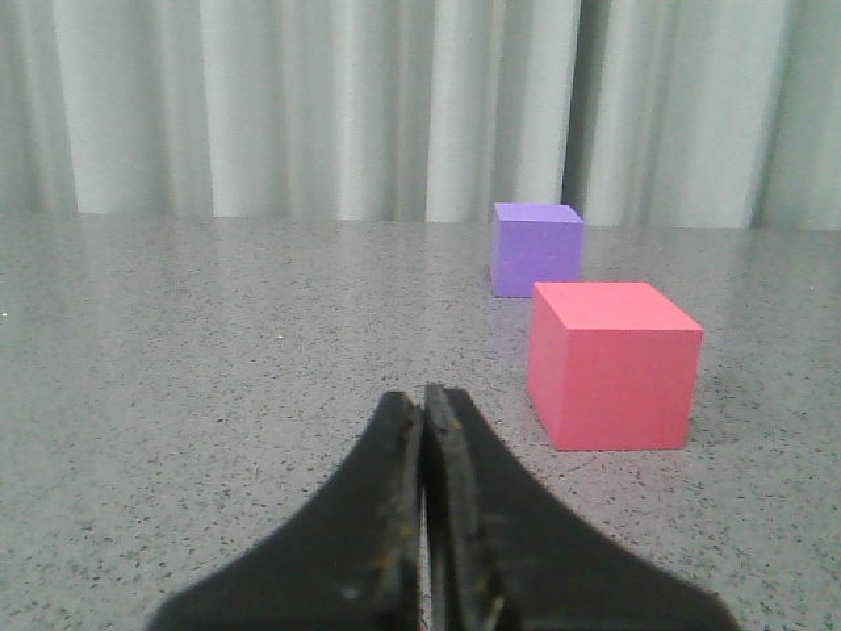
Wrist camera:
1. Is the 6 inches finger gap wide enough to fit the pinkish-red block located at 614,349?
yep
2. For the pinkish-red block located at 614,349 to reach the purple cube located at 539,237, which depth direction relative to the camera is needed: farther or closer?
farther
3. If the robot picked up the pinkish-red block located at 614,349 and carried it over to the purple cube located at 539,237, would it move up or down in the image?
up
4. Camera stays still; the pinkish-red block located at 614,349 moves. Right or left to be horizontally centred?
left
